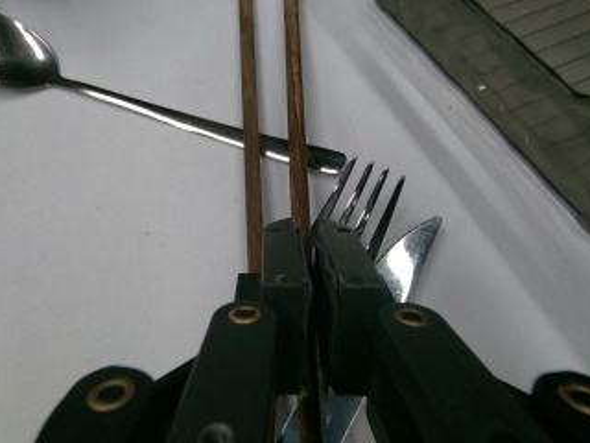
Input: Work out whether the spot at pixel x=467, y=266 or the spot at pixel x=321, y=327 is the more distant one.
Output: the spot at pixel x=467, y=266
Input: The spot at pixel x=181, y=298 is how far from the camera?
Output: about 12.5 cm
Input: Judge whether the spot at pixel x=76, y=401 lies more than 3 cm away from the camera.
Output: yes
Input: The spot at pixel x=76, y=401 to the spot at pixel x=139, y=227, how far?
Output: about 9.0 cm
Input: Between the spot at pixel x=240, y=152 and the spot at pixel x=467, y=266, how far is it?
Output: about 8.8 cm
